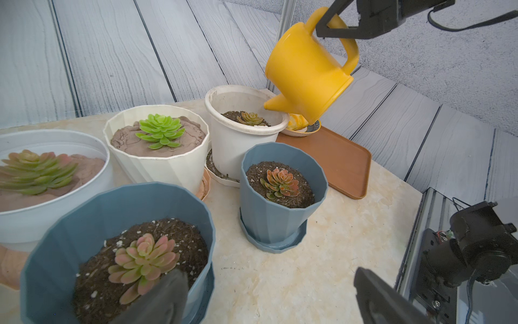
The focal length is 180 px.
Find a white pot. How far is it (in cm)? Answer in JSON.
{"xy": [238, 146], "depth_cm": 33.6}
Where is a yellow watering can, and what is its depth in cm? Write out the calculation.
Pixel: (305, 81)
Edge pixels: (278, 41), (339, 96)
Size in the image = sqrt((339 - 278)^2 + (96 - 41)^2) = 82 px
Actual size: about 12.1 cm
Distance from the camera = focal length * actual size / size in the image = 180 * 12.1 / 82 = 26.6 cm
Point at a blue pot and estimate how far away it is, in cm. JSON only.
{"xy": [112, 219], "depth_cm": 19.2}
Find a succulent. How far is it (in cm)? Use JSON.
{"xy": [250, 118], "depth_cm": 37.6}
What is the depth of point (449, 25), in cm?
45.2
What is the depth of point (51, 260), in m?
0.15
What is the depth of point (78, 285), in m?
0.17
